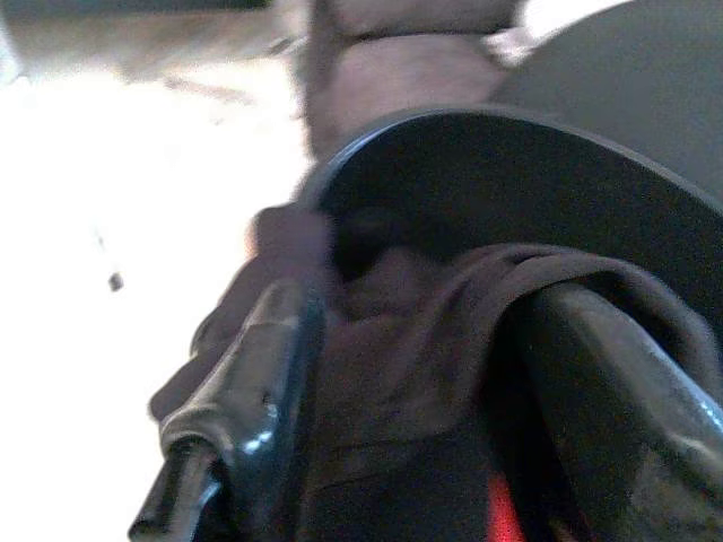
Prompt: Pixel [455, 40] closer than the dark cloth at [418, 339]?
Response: no

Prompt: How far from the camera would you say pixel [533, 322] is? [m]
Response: 0.086 m

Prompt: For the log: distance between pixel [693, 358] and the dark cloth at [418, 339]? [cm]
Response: 5.1 cm

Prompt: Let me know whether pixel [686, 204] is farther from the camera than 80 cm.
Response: no

